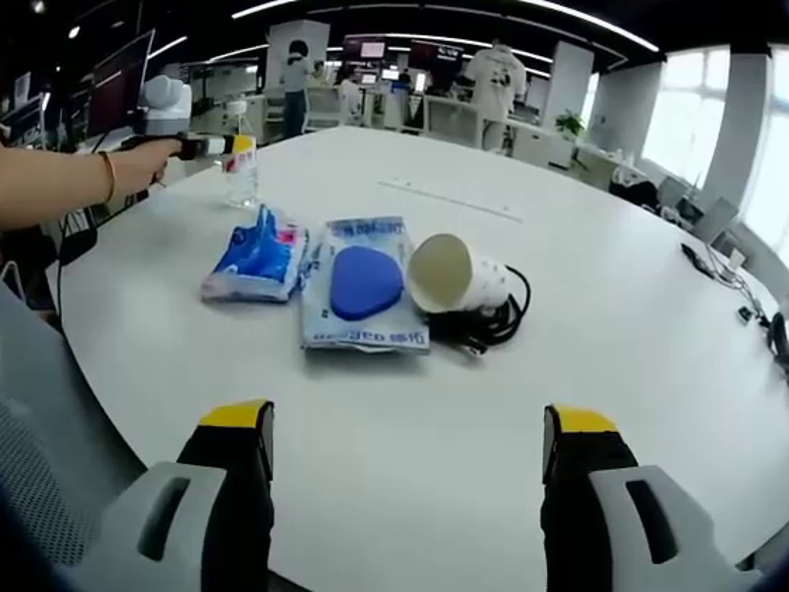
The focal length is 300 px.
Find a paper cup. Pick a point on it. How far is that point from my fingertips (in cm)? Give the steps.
Where the fingertips would meet: pixel (429, 397), depth ~ 12.8 cm
Paper cup: pixel (452, 277), depth ~ 24.1 cm
Forward = object depth - fingertip depth = 24.1 - 12.8 = 11.3 cm
Right of the fingertips ~ 2.8 cm
Down from the fingertips ~ -5.4 cm
Straight-line distance = sqrt(forward**2 + right**2 + down**2) = sqrt(11.3**2 + 2.8**2 + (-5.4)**2) = 12.8 cm
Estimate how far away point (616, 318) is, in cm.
31.8
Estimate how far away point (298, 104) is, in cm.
275.3
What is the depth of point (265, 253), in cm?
29.9
